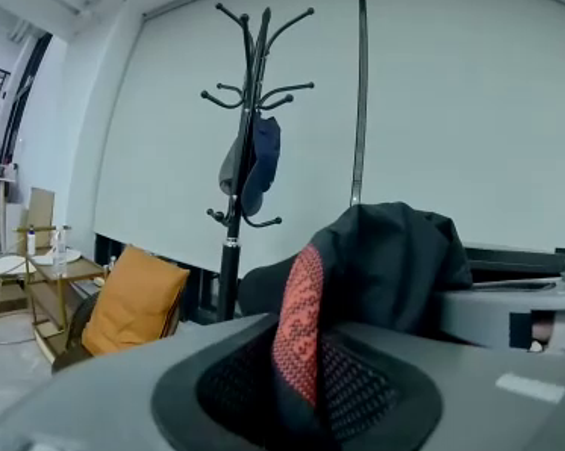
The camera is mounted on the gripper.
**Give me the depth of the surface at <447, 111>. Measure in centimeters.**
74.1 cm or so.

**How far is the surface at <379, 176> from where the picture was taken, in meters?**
Depth: 0.843 m.

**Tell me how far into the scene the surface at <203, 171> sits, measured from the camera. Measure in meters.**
The depth is 1.092 m.

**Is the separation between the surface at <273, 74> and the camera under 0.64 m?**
No.

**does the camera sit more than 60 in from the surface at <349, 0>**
No.

